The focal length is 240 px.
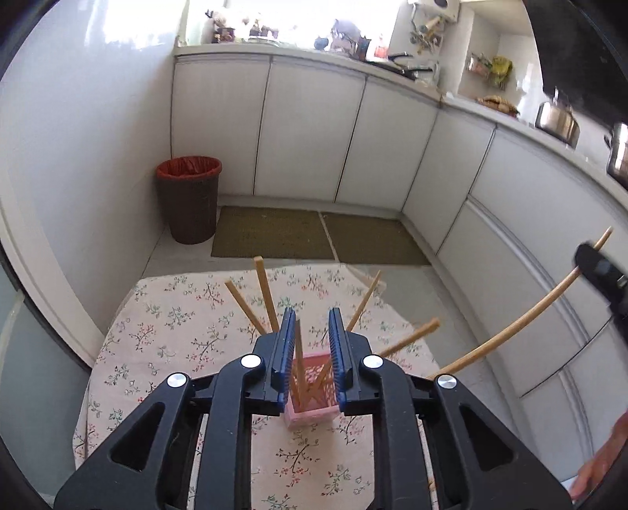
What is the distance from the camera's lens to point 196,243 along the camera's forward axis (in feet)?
2.968

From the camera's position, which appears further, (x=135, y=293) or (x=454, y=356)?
(x=454, y=356)

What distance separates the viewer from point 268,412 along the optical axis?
0.067m

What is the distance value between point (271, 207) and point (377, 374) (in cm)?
116.9

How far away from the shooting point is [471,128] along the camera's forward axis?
29.34 inches

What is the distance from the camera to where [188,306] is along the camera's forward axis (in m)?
0.387

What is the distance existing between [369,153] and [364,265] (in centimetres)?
52.7

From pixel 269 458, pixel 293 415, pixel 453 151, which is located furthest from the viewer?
pixel 453 151

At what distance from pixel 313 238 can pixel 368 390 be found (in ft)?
3.332

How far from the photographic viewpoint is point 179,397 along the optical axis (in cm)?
5.7

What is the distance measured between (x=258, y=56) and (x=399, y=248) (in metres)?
1.084

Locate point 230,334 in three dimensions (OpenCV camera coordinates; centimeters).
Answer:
(-13.8, 12.7, 36.9)

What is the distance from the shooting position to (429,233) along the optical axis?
1070mm

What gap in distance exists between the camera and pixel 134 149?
21.62 inches

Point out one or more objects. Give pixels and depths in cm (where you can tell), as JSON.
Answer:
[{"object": "chopstick", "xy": [299, 353]}, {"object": "floral tablecloth", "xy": [165, 337], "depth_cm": 33.2}, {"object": "red liner", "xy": [190, 168], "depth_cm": 86.9}, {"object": "pink slotted basket", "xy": [312, 408]}]

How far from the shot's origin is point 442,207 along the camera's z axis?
0.980 meters

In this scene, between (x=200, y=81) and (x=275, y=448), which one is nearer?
(x=275, y=448)

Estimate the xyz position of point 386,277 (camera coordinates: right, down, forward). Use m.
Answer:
(0.300, 0.085, 0.977)
